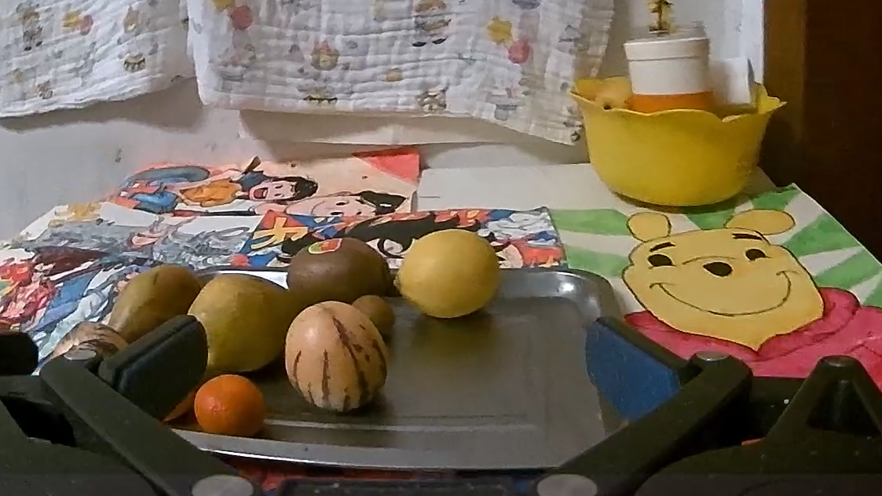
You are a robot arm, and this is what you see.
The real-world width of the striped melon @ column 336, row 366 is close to 5 cm.
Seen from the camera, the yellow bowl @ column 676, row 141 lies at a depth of 45 cm.
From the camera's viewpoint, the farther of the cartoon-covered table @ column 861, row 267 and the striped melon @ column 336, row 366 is the cartoon-covered table.
